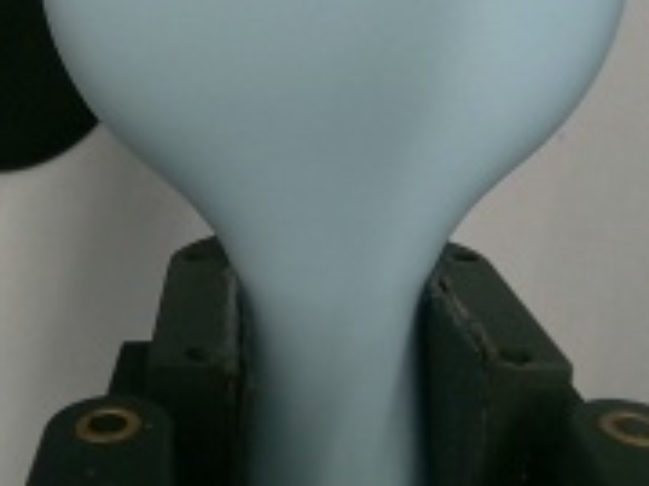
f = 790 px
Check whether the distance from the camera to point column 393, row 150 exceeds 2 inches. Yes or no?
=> Yes
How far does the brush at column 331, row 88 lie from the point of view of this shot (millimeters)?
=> 81 millimeters
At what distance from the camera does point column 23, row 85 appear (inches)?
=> 8.8 inches
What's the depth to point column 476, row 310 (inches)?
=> 3.5 inches
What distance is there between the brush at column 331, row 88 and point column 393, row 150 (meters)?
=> 0.009 meters
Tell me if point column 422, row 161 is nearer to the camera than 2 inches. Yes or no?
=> No
